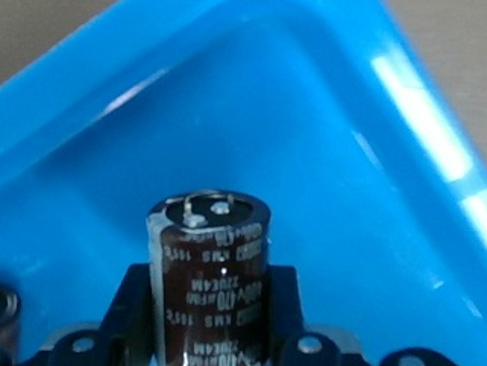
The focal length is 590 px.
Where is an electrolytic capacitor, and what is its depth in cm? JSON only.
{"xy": [207, 236], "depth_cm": 13.3}
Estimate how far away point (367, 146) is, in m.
0.18
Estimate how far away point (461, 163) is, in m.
0.16
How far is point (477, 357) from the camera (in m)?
0.21
